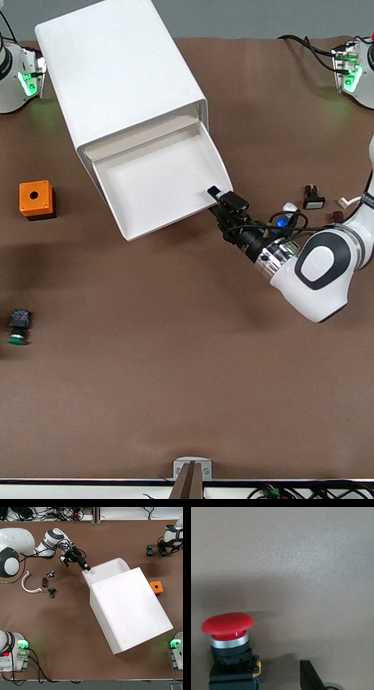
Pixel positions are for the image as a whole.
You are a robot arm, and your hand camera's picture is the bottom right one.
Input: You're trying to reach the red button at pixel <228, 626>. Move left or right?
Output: left
